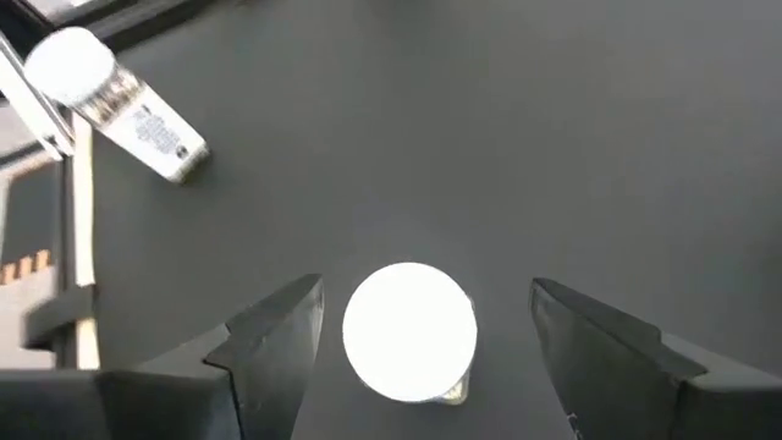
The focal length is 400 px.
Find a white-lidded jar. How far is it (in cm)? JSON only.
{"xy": [75, 71], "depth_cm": 23.0}
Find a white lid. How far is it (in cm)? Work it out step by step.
Pixel: (408, 324)
Opposite edges: (409, 263), (409, 401)
Size in pixels = 401 - 263 = 138 px
True size: about 4.5 cm
Depth = focal length * true size / size in pixels = 400 * 4.5 / 138 = 13.0 cm
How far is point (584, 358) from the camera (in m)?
0.08
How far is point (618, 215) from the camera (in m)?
0.24
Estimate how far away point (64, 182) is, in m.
0.34
